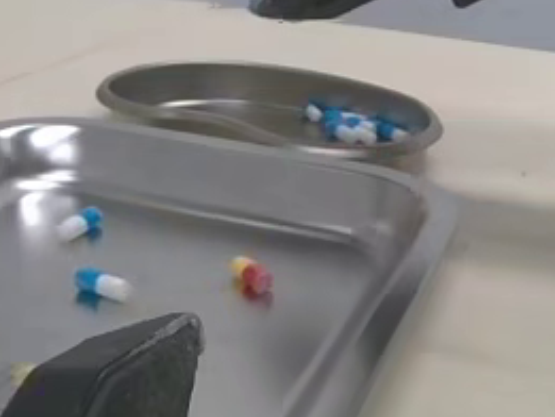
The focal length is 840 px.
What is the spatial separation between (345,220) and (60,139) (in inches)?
5.18

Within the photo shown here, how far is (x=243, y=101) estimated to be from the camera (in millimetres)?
493

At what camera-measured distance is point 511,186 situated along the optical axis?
392 mm

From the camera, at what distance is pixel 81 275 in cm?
29.7

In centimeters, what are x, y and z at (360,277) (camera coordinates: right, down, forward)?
(3.0, 2.5, 30.6)

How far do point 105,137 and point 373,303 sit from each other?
0.16 meters

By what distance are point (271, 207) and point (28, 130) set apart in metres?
0.11

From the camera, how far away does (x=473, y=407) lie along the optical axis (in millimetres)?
235

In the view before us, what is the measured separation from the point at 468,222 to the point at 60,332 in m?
0.17

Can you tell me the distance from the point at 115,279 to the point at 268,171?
0.09 m

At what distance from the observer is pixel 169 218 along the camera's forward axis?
354 millimetres

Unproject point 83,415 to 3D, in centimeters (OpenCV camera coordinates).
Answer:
(-1.6, 1.7, 7.2)

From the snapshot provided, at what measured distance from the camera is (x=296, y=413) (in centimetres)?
22.9

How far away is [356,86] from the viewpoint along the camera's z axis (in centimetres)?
46.3

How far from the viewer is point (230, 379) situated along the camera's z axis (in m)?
0.25

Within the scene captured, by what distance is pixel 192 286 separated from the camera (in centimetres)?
30.2

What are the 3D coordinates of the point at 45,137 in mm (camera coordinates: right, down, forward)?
(-97, -29, 382)

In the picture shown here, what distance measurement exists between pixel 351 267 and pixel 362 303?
0.03 m
